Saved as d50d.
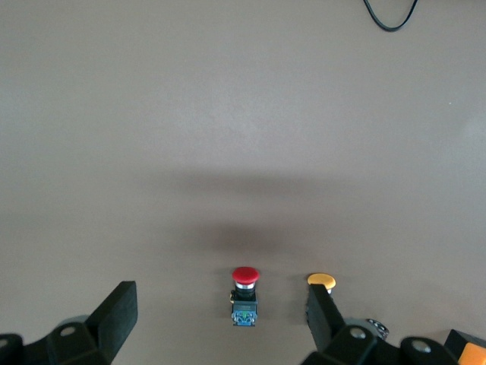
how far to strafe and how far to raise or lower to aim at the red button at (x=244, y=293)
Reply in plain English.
1 centimetre right and 12 centimetres down, then it's aligned.
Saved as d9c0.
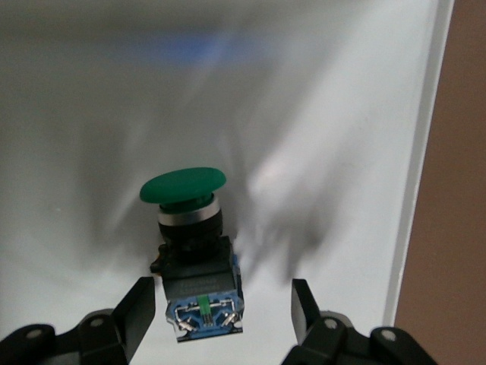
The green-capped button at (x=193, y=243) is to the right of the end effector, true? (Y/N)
N
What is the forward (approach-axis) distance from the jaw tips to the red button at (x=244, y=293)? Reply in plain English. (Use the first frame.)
24 centimetres forward.
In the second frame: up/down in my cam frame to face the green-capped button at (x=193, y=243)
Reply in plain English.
Looks like up.
